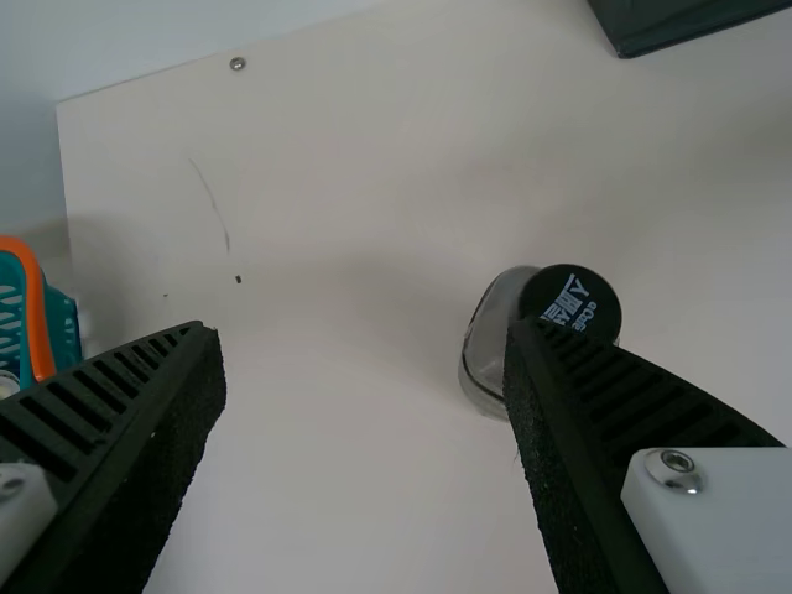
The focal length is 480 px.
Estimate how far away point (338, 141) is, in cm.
40.1
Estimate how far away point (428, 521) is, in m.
0.309
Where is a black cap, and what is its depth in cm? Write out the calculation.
Location: (571, 296)
Edge pixels: (526, 285), (621, 311)
Span in the image = sqrt((621 - 526)**2 + (311 - 285)**2) = 98 px
Actual span ~ 3.4 cm
Depth = focal length * actual span / span in the image = 480 * 3.4 / 98 = 16.7 cm
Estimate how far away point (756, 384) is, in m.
0.321
